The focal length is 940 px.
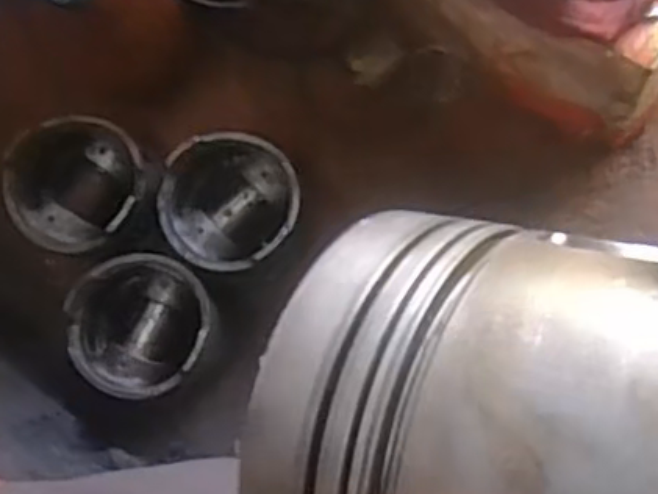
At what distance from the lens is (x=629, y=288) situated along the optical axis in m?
0.156

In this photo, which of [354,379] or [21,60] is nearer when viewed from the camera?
[354,379]

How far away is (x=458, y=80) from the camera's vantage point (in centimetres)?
69.2

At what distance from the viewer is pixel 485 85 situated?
691 mm

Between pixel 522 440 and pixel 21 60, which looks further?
pixel 21 60

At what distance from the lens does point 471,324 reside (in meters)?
0.161

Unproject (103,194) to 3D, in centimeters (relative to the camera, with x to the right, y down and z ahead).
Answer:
(-15.4, -3.6, 66.7)

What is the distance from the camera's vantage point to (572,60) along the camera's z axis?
21.88 inches

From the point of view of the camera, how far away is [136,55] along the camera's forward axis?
69.5 cm

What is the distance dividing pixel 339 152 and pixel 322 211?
47mm

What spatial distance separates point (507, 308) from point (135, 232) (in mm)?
502

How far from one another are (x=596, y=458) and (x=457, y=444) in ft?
0.076

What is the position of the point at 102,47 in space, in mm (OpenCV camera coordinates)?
(-158, -140, 679)

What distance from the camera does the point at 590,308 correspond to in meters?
0.155

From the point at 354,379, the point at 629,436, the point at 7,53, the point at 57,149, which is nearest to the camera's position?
the point at 629,436

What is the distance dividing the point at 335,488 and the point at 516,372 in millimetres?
39

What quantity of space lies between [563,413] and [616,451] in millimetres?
10

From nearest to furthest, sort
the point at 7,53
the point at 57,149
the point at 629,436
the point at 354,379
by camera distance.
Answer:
the point at 629,436
the point at 354,379
the point at 57,149
the point at 7,53

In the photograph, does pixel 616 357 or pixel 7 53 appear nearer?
pixel 616 357

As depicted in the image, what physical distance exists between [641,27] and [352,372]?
41.7cm

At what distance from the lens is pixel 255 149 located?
64.4 cm

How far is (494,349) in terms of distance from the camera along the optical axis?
6.14 inches

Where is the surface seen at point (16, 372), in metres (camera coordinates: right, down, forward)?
(-0.201, 0.082, 0.635)
